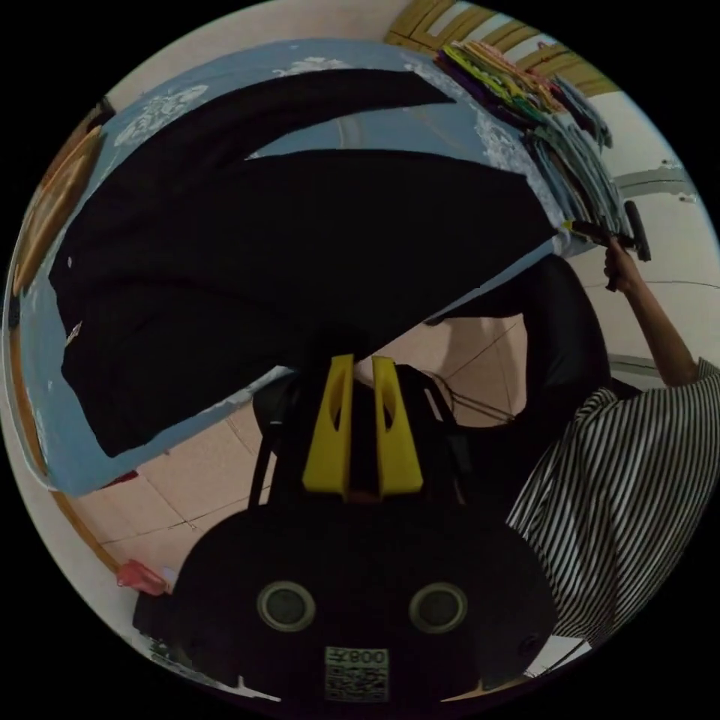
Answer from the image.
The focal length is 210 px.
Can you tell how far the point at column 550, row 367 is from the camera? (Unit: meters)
Roughly 0.358 m
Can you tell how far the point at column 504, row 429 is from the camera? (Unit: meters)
Roughly 0.343 m
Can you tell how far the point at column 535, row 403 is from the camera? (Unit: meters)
Roughly 0.352 m
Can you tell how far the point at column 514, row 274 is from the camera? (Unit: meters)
Roughly 0.392 m
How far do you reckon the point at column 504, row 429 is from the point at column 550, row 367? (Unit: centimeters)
Roughly 18.4 cm
